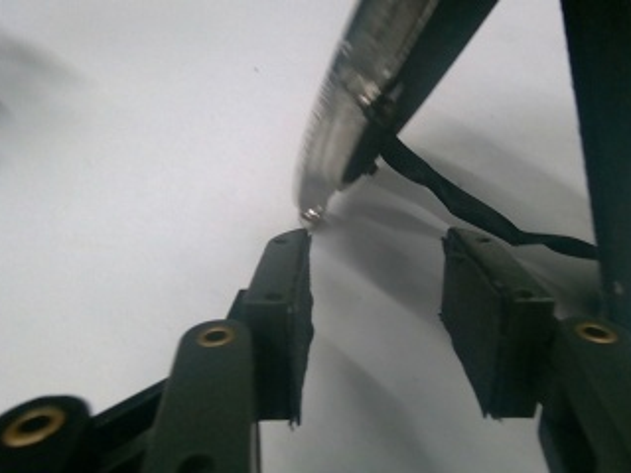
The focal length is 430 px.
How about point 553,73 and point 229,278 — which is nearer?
point 229,278

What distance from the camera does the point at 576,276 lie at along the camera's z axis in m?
0.150

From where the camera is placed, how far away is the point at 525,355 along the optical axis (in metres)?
0.071

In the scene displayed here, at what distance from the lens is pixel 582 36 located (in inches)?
3.16

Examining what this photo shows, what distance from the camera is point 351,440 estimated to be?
0.123m

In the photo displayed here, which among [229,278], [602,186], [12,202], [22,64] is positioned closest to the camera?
[602,186]

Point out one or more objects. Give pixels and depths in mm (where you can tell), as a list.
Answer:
- black back strut (614, 148): 93 mm
- thin black cord (474, 207)

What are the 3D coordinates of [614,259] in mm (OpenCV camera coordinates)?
(79, 6, 108)

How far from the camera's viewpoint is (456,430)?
0.122m

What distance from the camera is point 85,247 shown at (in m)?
0.176

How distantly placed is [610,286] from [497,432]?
0.052 metres

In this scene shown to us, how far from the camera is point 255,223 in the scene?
17.7cm

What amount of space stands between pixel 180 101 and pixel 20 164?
0.267 feet

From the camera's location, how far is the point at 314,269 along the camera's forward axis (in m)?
0.161

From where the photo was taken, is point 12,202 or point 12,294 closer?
point 12,294

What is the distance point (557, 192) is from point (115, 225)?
0.185 meters

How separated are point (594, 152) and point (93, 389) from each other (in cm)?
15.6

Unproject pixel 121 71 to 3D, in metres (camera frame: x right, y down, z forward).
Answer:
(-0.114, -0.097, 0.257)
